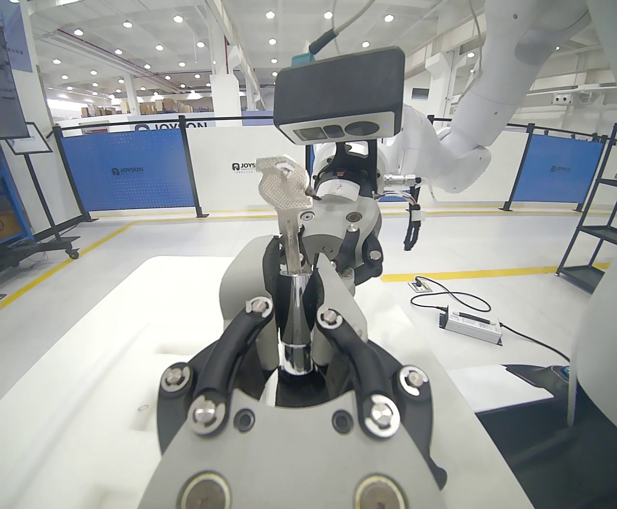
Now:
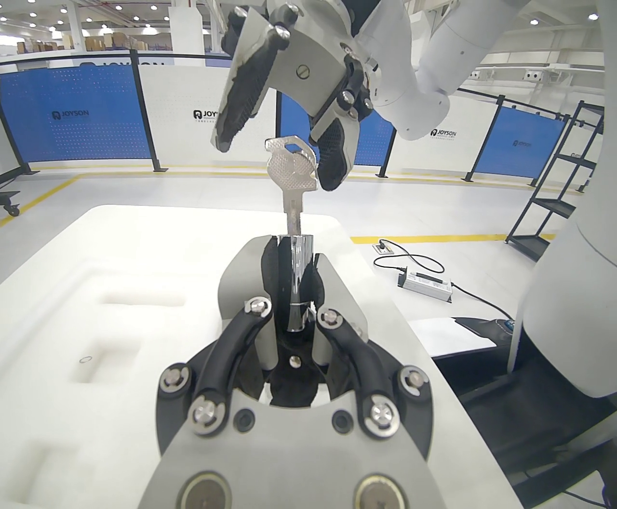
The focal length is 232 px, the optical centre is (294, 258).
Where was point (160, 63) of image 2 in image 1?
[204, 124]
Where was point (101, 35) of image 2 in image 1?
[153, 101]
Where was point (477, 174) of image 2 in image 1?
[516, 203]
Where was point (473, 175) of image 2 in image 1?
[512, 204]
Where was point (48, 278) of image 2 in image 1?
[109, 326]
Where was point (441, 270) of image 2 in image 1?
[487, 308]
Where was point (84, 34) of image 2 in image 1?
[138, 101]
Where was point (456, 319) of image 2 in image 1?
[507, 366]
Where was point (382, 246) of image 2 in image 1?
[418, 283]
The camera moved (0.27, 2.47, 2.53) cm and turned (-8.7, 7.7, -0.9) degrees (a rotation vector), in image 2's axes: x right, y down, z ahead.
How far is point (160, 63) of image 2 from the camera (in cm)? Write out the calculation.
Match in image 1: (204, 124)
Lens distortion: too large to triangulate
Depth ≈ 217.4 cm
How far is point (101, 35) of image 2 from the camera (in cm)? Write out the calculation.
Match in image 1: (153, 101)
Lens distortion: too large to triangulate
Depth ≈ 308.1 cm
